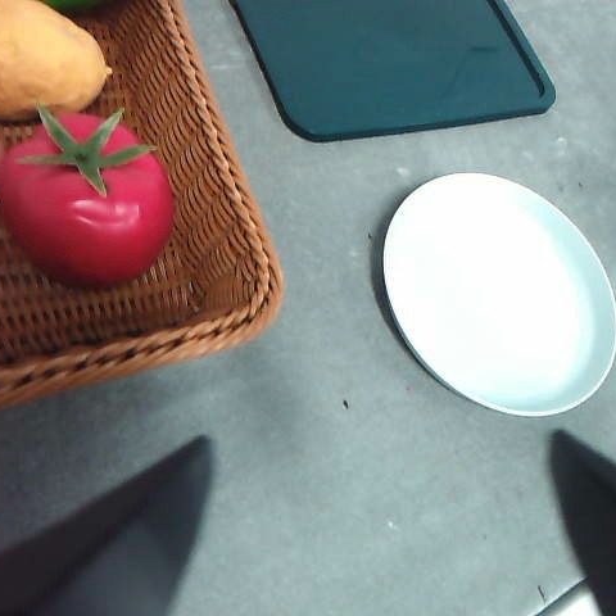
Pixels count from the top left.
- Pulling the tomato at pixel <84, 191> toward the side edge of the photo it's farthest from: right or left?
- right
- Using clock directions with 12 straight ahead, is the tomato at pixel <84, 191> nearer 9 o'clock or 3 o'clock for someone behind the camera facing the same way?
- 9 o'clock
